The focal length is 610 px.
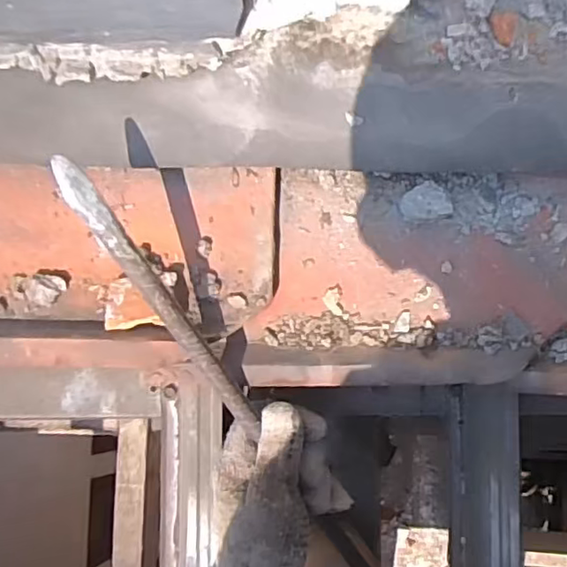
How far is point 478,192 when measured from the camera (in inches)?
16.51

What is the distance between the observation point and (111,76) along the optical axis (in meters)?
0.361

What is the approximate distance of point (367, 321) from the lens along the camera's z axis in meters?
0.408

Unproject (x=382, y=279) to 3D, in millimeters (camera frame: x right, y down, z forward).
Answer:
(68, 0, 411)

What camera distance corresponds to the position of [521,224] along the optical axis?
0.423m

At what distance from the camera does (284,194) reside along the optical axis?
1.358ft

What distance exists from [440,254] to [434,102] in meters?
0.096

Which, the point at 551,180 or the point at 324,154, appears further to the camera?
the point at 551,180

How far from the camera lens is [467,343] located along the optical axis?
407 mm

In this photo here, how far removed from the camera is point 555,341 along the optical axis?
1.427ft

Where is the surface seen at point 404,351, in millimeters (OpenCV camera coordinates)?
(82, 48, 401)

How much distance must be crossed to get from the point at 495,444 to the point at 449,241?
6.17 inches

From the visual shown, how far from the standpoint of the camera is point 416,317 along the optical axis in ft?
1.345

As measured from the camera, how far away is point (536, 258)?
423mm

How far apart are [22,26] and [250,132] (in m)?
0.126

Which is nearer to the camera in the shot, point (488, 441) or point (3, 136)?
point (3, 136)

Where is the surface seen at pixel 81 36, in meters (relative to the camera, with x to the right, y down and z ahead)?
(-0.104, -0.126, 0.344)

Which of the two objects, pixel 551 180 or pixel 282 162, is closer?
pixel 282 162

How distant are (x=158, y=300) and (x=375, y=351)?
149mm

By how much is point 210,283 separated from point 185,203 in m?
0.053

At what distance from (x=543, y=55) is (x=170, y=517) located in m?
0.405
